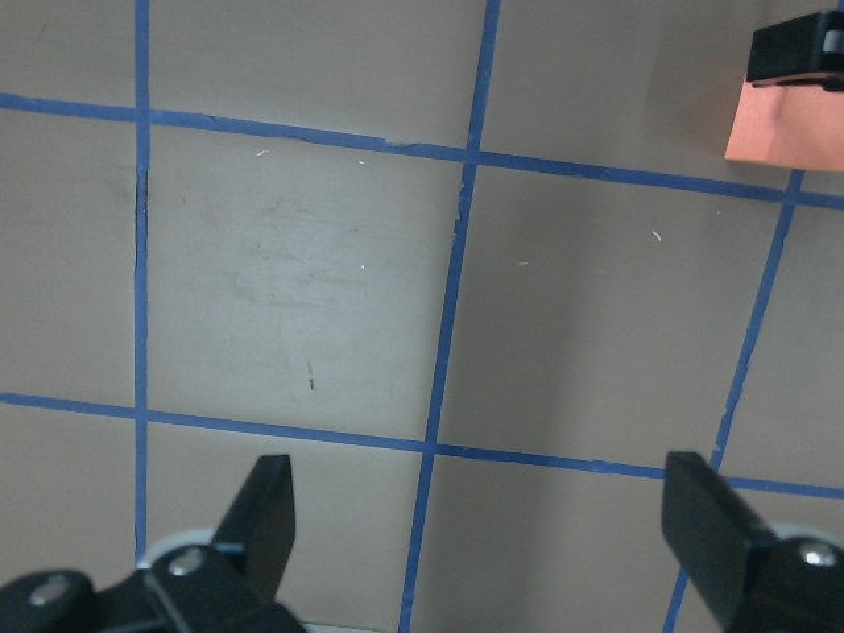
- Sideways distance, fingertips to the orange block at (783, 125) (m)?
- Right 0.202m.
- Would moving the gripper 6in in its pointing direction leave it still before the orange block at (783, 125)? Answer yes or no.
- Yes.
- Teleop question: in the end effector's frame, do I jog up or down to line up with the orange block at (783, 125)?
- Up.
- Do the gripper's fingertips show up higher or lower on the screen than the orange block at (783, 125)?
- Lower.
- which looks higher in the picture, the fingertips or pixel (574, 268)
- Pixel (574, 268).
